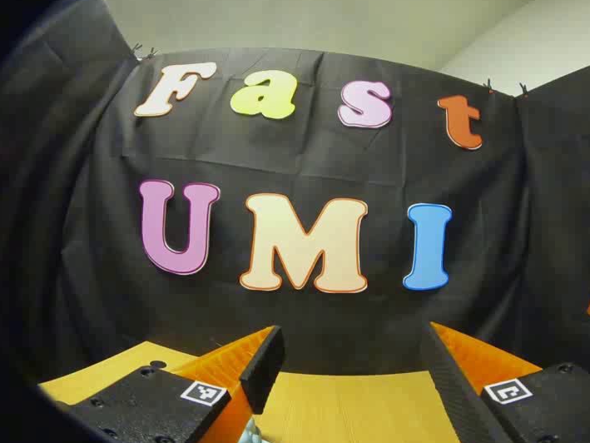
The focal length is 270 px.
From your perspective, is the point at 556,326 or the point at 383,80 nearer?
the point at 556,326

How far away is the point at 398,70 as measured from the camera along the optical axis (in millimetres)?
832

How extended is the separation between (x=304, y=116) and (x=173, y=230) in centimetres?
56.9

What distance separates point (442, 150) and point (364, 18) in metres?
1.999

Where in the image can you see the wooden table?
[339, 415]

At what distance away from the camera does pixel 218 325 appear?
0.726 metres

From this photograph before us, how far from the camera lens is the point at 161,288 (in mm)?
750

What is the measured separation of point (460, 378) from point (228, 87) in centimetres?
103.2

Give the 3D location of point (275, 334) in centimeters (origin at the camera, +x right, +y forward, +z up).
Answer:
(-1.5, 14.3, -7.4)

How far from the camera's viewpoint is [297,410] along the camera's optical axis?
0.498 metres

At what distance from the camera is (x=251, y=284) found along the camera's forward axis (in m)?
0.717

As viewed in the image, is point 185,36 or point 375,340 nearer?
point 375,340

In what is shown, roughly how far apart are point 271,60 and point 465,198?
3.020 feet

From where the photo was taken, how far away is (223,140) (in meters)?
0.796

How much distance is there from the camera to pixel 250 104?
82.3cm

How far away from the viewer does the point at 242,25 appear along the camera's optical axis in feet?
6.082

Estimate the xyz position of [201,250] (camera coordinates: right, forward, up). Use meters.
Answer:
(-0.272, 0.735, -0.093)

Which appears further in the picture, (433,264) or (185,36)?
(185,36)
